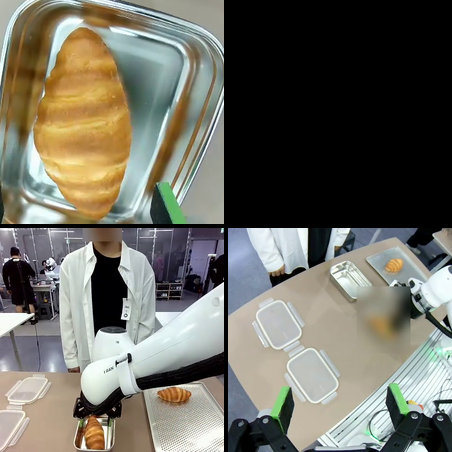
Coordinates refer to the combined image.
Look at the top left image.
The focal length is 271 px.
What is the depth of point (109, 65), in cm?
17.2
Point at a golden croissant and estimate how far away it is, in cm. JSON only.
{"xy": [83, 118], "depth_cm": 16.9}
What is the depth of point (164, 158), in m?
0.20
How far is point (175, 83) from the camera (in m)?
0.18
